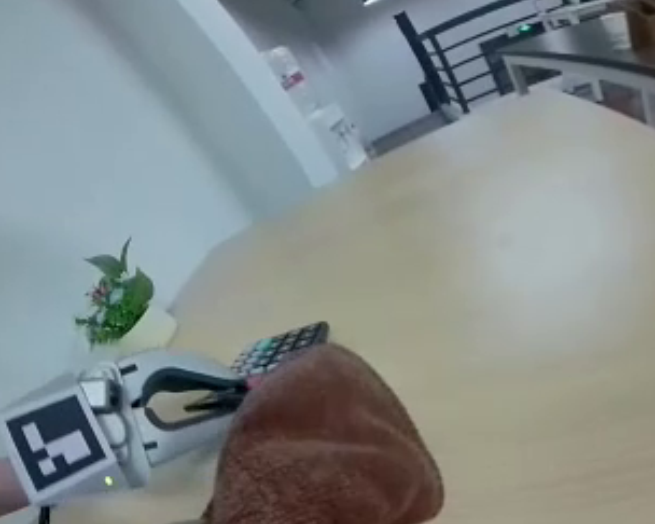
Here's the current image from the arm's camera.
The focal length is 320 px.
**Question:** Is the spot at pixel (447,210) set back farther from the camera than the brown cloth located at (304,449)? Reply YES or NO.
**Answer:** YES

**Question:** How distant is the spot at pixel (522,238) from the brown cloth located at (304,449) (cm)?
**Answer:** 33 centimetres

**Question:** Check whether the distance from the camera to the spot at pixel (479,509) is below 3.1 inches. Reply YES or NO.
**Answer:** NO

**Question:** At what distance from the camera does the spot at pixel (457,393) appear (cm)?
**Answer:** 22 centimetres

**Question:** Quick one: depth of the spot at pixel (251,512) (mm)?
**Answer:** 69 millimetres

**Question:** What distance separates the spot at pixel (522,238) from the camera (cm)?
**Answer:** 33 centimetres

